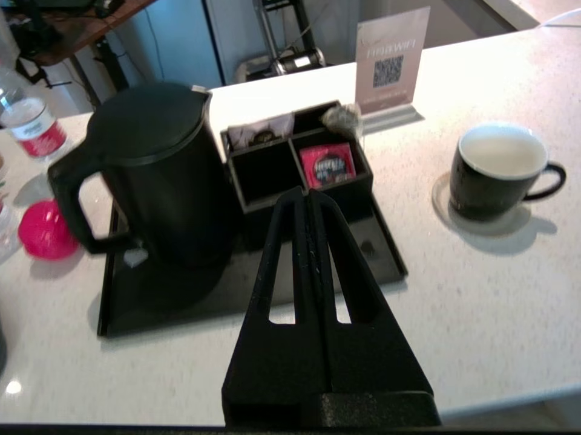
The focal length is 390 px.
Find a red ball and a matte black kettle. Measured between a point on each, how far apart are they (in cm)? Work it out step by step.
Red ball: at (43, 233), depth ≈ 48.1 cm
Matte black kettle: at (156, 176), depth ≈ 37.4 cm
Gap across the image ≈ 18.0 cm
Depth gap = 48.1 − 37.4 = 10.7 cm
Total distance = √(gap across the image² + depth gap²) = √(18.0² + 10.7²) = 20.9 cm
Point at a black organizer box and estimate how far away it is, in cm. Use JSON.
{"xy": [295, 164], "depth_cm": 50.5}
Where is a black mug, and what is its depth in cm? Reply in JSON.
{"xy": [498, 171], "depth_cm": 42.6}
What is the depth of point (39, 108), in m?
0.544
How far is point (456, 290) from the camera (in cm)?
43.7
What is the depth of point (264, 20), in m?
1.476
